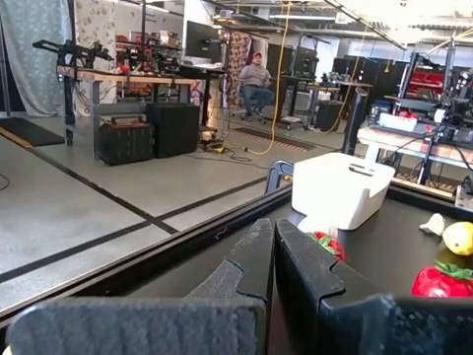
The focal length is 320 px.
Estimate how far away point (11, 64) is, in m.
3.930
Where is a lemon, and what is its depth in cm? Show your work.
Pixel: (462, 233)
Edges: (462, 222), (462, 254)
Apparent span = 254 - 222 = 32 px
Actual span ≈ 5.1 cm
Distance = focal length * actual span / apparent span = 320 * 5.1 / 32 = 51.0 cm
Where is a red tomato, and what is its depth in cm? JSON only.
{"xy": [444, 280], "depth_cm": 32.5}
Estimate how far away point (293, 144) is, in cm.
504.2
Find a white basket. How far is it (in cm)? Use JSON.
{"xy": [341, 182], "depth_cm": 52.4}
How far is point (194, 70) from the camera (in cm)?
384.8
